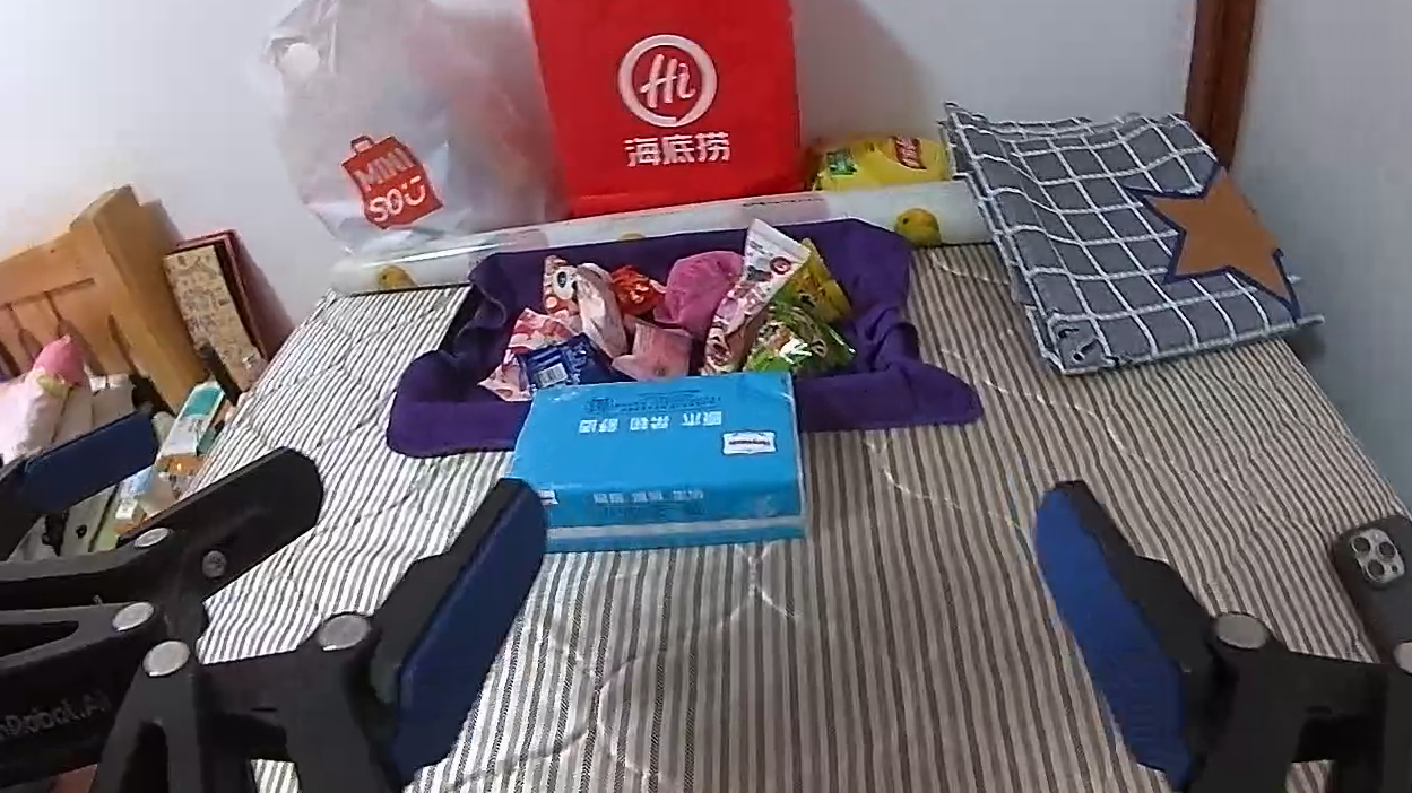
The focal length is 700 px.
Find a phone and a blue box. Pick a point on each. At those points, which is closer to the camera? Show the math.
Phone: pixel (1365, 552), depth ~ 28.0 cm
Blue box: pixel (686, 461), depth ~ 34.0 cm
Comparison: 28.0 < 34.0
Closer: phone
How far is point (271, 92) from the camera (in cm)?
49.5
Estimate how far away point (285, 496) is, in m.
0.111
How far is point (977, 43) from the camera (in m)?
0.667
